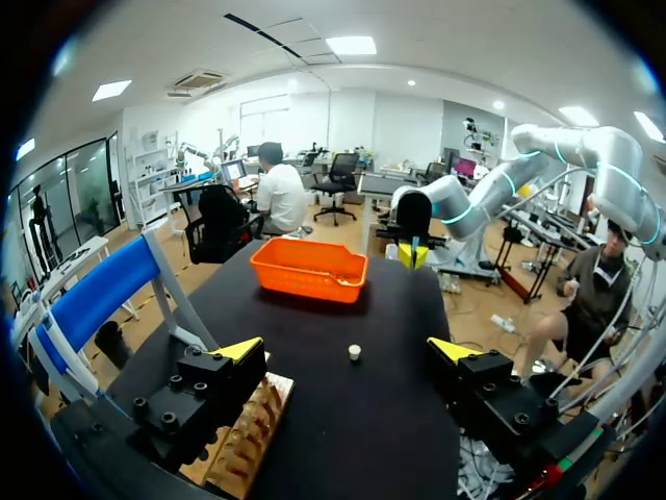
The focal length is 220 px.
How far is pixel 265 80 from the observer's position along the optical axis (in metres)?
2.965

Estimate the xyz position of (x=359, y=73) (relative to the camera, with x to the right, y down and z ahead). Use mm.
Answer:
(276, -3315, 2861)

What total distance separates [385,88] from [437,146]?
176.4cm

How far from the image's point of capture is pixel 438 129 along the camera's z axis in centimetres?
402.9

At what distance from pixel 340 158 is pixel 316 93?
8.849 feet

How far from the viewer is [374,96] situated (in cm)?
391.6

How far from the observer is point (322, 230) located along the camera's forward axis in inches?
111.75

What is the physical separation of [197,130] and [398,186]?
4.991 meters

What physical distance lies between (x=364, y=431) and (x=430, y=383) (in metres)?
0.156

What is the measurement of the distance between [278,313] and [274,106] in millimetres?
5845

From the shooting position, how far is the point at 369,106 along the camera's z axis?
159.86 inches

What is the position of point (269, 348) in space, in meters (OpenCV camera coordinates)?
(-0.153, 0.180, 0.411)

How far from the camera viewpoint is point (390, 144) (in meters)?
4.403

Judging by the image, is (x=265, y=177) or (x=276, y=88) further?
(x=276, y=88)

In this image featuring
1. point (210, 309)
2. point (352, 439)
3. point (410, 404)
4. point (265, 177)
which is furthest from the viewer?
point (265, 177)

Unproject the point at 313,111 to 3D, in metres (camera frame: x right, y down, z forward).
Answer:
(-0.713, -3.517, 4.339)

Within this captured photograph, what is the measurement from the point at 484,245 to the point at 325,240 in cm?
232.5

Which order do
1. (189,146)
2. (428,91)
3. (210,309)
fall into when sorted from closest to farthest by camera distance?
(210,309)
(189,146)
(428,91)

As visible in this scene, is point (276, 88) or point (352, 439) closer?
point (352, 439)

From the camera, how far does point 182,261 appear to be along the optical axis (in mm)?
2050

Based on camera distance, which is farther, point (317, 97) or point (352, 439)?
point (317, 97)

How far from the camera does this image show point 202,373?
0.060m

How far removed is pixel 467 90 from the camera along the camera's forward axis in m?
2.598
